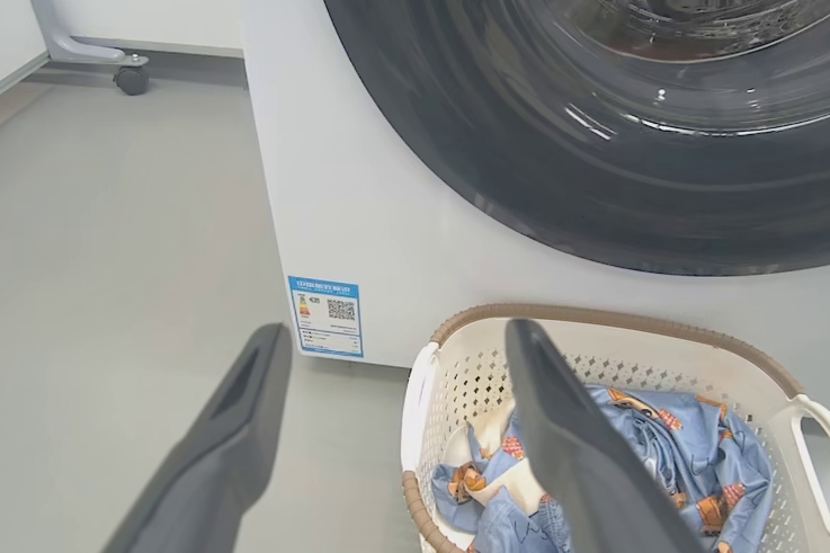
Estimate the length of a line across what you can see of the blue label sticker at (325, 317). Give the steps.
Physical size ≈ 6.1 cm
Opposite edges: (295, 317), (359, 317)
Size in the image = 359 - 295 = 64 px
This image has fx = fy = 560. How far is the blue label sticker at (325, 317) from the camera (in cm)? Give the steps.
Distance from the camera = focal length × physical size / size in the image = 560 × 6.1 / 64 = 53.4 cm
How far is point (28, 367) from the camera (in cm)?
57.1
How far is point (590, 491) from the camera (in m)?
0.070
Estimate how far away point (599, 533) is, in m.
0.066
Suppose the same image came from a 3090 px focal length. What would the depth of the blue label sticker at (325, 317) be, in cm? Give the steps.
Distance from the camera = focal length × physical size / size in the image = 3090 × 6.1 / 64 = 294.5 cm
